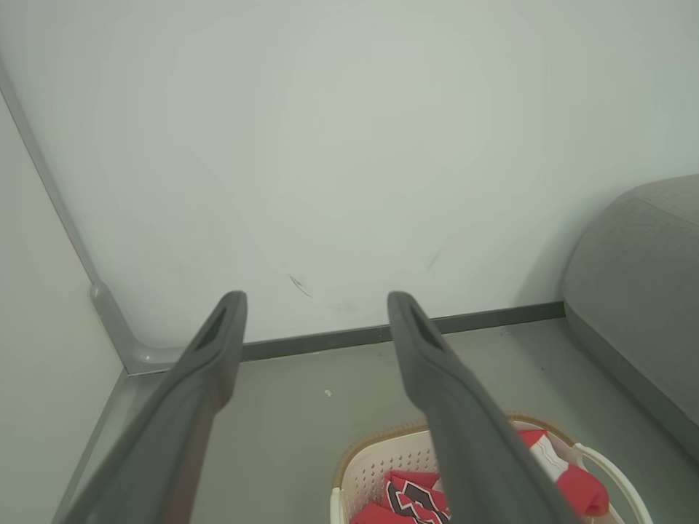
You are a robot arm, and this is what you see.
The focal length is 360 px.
the basket at (361, 465) z distance from camera = 43.3 centimetres.
the seat at (696, 276) distance to camera = 47.6 centimetres.
the seat at (696, 276) to the basket at (361, 465) straight line = 49.4 centimetres.
estimated depth of the clothing at (576, 487) = 38.5 centimetres.
the spot at pixel (611, 334) distance to camera = 61.3 centimetres.
